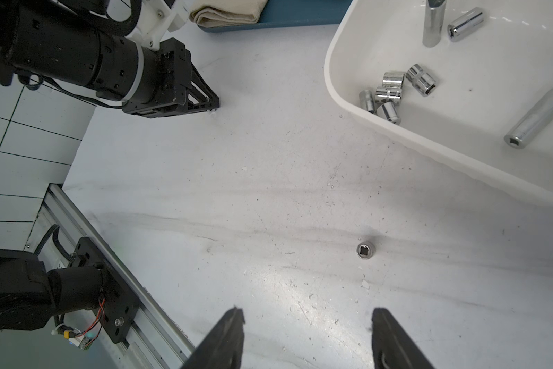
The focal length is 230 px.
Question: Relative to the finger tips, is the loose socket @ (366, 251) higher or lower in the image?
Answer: higher

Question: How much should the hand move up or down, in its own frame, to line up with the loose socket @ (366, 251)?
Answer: 6.2 cm down

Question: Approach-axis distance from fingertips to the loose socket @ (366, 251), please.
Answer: 11.2 cm

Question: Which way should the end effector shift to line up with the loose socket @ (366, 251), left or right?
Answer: right

